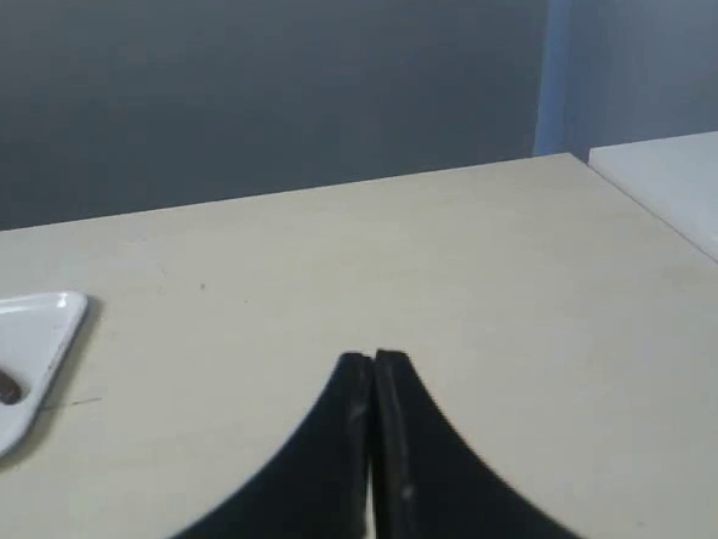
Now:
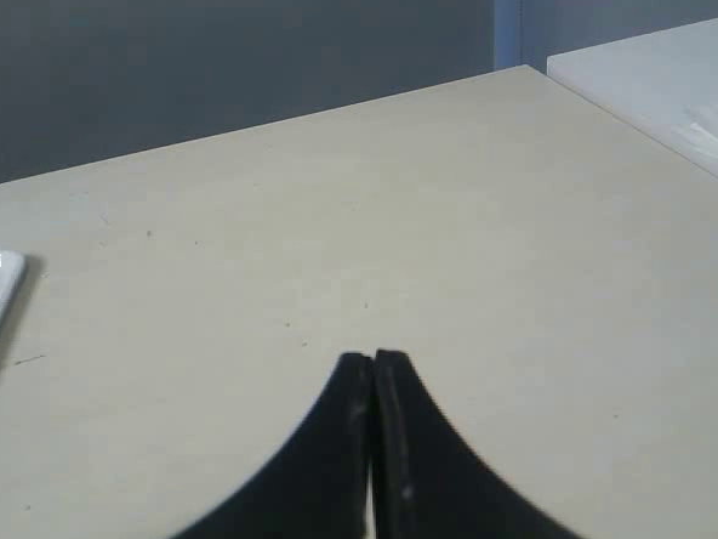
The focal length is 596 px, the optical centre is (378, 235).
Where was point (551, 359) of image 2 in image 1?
[582, 457]
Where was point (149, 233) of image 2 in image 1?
[203, 286]
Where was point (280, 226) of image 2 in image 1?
[326, 292]
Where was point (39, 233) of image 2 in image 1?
[100, 275]
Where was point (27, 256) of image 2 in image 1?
[89, 298]
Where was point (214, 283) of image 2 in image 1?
[261, 343]
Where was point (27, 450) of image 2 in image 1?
[81, 492]
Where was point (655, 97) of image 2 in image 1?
[693, 200]
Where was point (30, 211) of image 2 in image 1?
[93, 253]
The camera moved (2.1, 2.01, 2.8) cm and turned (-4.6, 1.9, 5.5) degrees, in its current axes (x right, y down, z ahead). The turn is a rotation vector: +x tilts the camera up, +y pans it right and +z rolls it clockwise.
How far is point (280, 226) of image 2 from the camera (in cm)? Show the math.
Match in image 1: (326, 292)
Lens distortion: small
Corrected for the turn = (326, 292) rotated by (4.6, -1.9, -5.5) degrees = (310, 250)
Parallax in x = 310 − 280 = 30 px
Pixels from centre = 310 − 378 = -68 px
Depth = (focal length × move right − pixels from centre × move ahead) / parallax = (596 × 2.1 − (-68) × 2.8) / 30 = (1251.6 − (-190.4)) / 30 = 1442 / 30 = 48.1 cm
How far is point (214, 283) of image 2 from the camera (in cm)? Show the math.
Match in image 1: (261, 343)
Lens distortion: small
Corrected for the turn = (261, 343) rotated by (4.6, -1.9, -5.5) degrees = (250, 306)
Parallax in x = 250 − 214 = 36 px
Pixels from centre = 250 − 378 = -128 px
Depth = (focal length × move right − pixels from centre × move ahead) / parallax = (596 × 2.1 − (-128) × 2.8) / 36 = (1251.6 − (-358.4)) / 36 = 1610 / 36 = 44.7 cm
